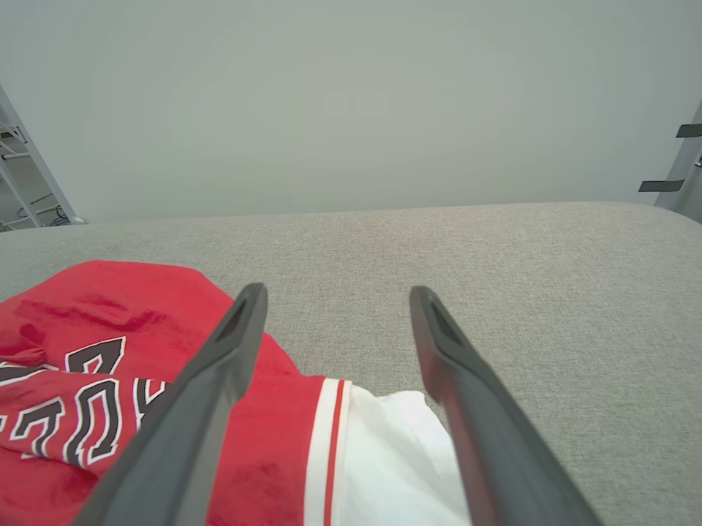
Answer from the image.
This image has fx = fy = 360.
The distance between the lens and point (x=219, y=52) is 0.54m.
Of point (x=221, y=191) and point (x=6, y=414), the one sitting further away is point (x=221, y=191).
Point (x=187, y=71) sits 0.57m from the camera.
